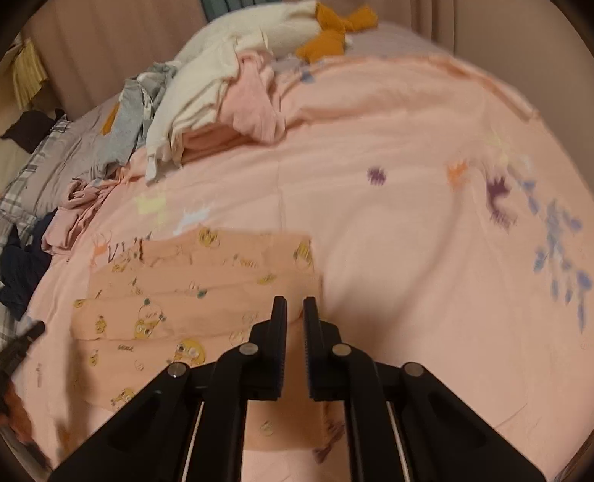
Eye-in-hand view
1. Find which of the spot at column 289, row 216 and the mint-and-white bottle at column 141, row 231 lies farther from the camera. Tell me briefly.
I don't see the mint-and-white bottle anywhere in the frame.
